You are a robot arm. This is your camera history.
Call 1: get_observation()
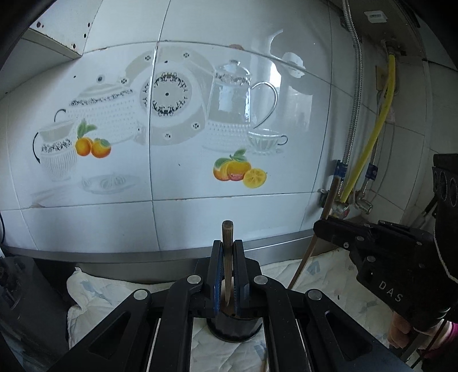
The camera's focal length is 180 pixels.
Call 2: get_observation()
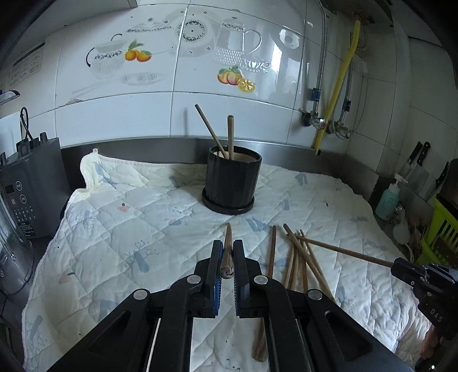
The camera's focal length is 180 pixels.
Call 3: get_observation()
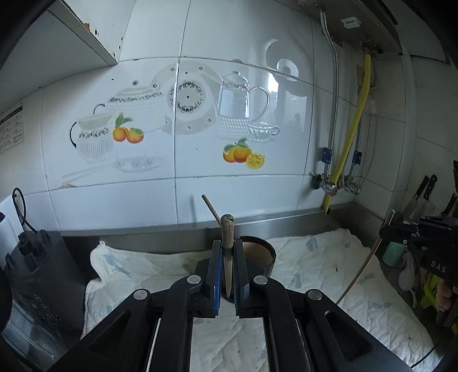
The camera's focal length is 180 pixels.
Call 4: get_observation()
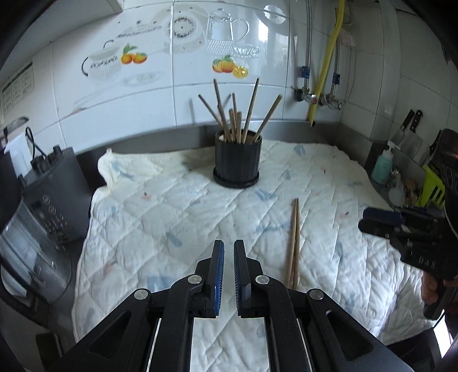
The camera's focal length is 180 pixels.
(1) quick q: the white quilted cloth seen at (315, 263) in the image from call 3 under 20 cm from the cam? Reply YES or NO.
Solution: NO.
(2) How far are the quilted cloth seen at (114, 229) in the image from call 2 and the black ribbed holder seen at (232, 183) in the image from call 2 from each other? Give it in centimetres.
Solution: 23.1 cm.
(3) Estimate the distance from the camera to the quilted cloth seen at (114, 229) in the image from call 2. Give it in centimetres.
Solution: 25.6 cm.
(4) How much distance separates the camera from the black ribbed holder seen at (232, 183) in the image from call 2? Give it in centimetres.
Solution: 32.1 cm.
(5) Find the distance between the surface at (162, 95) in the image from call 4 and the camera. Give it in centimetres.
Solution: 35.8 cm.
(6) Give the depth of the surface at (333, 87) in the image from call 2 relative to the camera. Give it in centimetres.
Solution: 42.8 cm.
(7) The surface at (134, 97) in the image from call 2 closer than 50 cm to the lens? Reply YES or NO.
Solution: YES.
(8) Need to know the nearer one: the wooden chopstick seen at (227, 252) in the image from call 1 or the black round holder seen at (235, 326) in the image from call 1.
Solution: The wooden chopstick.
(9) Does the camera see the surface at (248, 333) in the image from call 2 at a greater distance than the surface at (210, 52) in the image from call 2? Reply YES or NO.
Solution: NO.
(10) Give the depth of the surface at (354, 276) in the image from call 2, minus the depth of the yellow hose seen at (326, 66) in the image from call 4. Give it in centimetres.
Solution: -14.9 cm.
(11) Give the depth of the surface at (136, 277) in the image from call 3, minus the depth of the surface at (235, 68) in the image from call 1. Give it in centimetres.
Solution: 13.4 cm.
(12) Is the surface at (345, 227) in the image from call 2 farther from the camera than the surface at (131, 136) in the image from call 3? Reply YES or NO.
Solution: YES.
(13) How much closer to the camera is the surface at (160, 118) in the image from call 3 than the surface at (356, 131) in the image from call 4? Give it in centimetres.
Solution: 24.6 cm.
